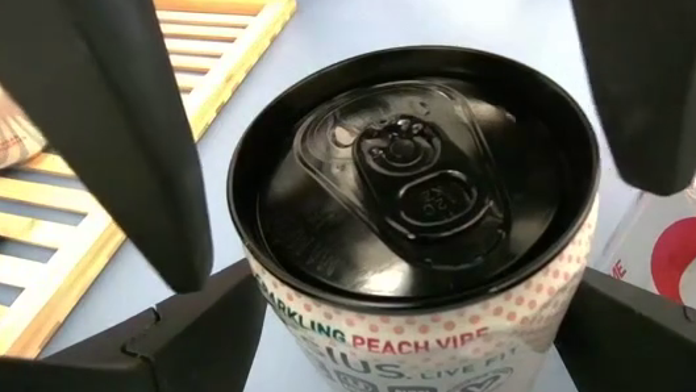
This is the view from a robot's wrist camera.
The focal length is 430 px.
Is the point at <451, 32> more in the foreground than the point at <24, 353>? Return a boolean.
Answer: false
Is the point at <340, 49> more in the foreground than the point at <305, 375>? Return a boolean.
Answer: false
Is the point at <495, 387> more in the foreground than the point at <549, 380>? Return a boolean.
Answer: true
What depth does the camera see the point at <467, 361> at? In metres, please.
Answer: 0.07
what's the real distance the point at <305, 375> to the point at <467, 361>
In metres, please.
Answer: 0.14
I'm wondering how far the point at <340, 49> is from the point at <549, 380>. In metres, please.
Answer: 0.30
